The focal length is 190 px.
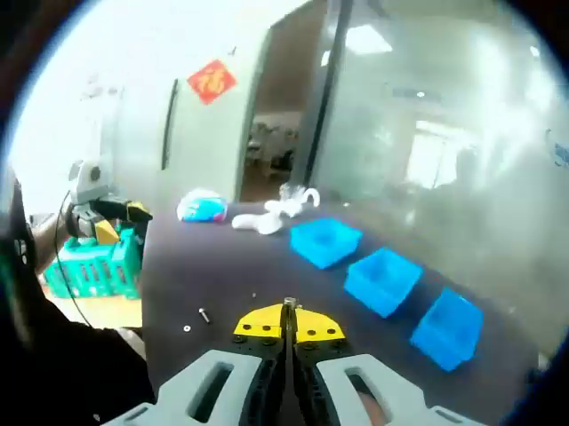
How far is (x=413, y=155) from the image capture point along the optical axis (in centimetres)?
50.3

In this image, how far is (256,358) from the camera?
54 mm

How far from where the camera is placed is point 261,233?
1.627 ft

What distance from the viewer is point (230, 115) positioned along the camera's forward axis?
54.55 inches

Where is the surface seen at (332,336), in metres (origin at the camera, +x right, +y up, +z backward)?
(0.017, -0.053, -0.072)

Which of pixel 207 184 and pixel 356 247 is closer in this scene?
pixel 356 247

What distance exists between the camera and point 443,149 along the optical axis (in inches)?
16.26

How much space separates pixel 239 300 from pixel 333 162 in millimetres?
699

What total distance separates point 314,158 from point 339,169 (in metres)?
0.158

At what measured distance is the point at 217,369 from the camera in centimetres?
4.6

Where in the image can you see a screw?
(289, 302)

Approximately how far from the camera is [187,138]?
129.5cm

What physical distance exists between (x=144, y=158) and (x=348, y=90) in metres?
1.602

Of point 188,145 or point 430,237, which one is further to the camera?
point 188,145

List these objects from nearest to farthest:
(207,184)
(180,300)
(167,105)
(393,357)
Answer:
(393,357), (180,300), (167,105), (207,184)

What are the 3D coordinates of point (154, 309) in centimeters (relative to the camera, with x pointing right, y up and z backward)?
(-21.2, -13.7, -20.1)

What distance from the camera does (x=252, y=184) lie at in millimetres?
1785

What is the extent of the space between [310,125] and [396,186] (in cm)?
49.8
